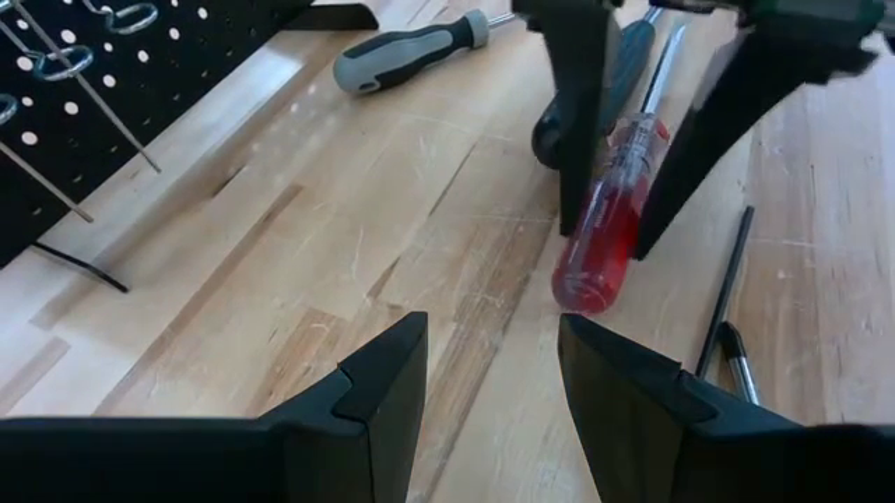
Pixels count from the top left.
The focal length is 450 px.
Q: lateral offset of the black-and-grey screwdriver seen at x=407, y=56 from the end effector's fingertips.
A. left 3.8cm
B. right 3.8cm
A
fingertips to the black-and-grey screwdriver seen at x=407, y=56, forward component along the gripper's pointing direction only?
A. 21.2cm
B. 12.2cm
A
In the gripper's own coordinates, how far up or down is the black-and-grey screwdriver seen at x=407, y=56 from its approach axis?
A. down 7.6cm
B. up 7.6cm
B
